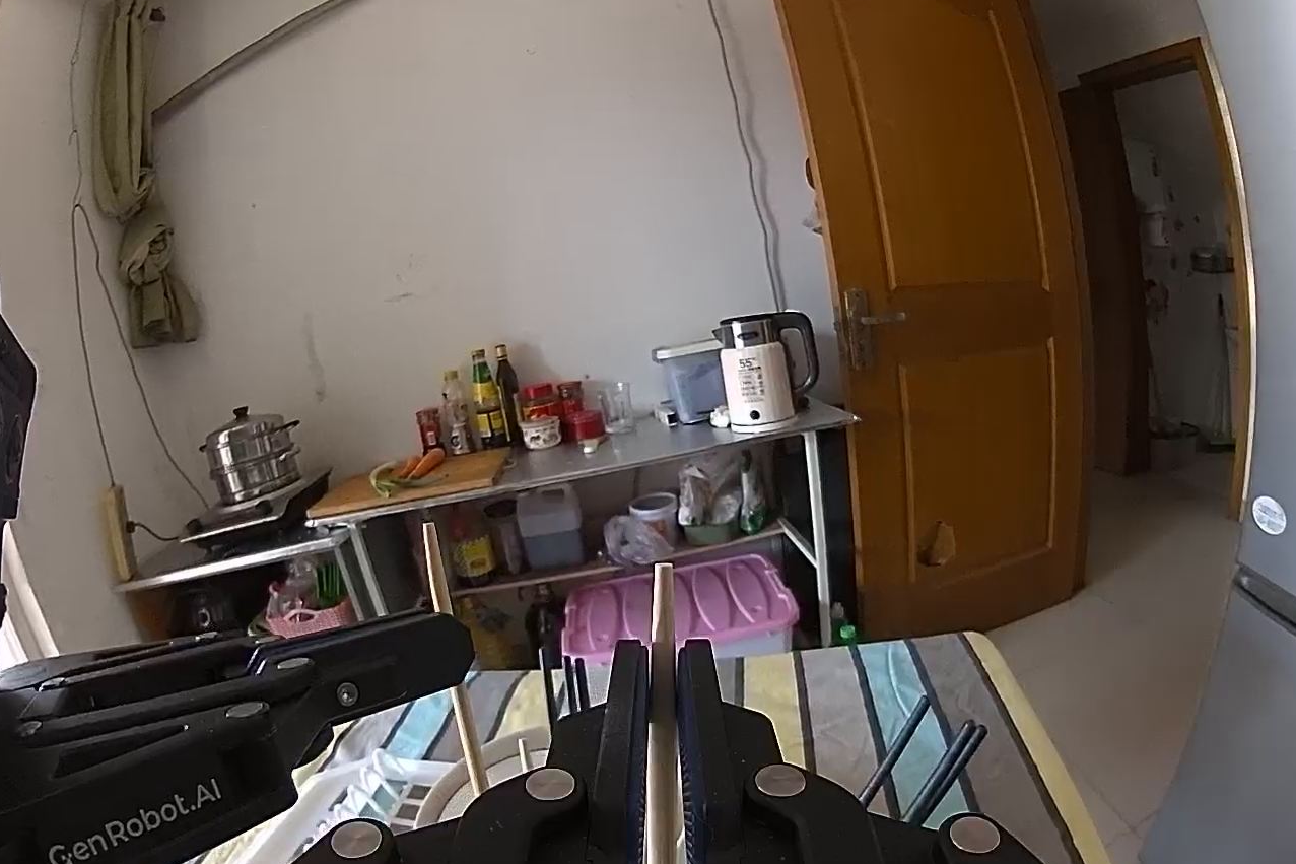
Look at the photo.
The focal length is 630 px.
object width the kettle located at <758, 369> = 0.20 m
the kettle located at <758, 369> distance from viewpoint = 1.24 m
